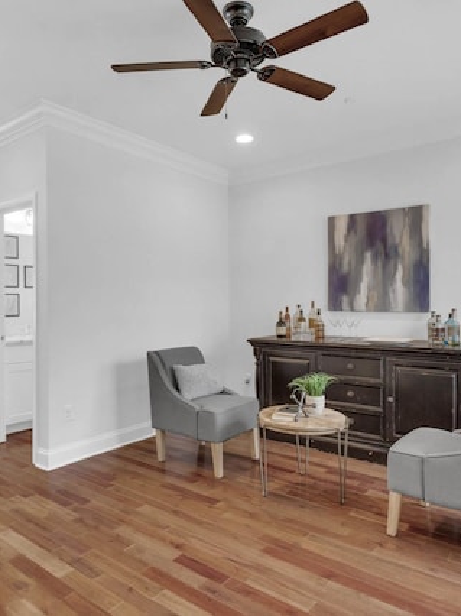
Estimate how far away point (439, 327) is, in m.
3.85
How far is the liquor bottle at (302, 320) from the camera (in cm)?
473.6
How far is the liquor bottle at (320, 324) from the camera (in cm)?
455.9
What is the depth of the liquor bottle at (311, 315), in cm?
466.8
